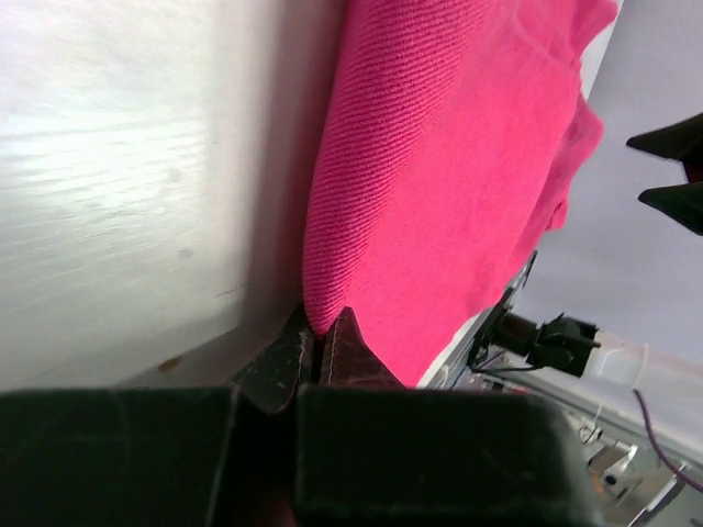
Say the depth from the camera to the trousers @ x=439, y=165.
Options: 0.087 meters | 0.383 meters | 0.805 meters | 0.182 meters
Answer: 0.182 meters
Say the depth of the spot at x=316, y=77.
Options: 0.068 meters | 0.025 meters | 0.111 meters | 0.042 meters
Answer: 0.111 meters
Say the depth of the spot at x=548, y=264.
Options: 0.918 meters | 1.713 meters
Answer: 0.918 meters
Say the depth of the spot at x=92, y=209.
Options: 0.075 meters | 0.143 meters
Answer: 0.075 meters
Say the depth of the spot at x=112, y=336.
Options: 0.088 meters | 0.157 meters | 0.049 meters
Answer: 0.088 meters
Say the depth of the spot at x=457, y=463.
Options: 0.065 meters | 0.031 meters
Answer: 0.031 meters
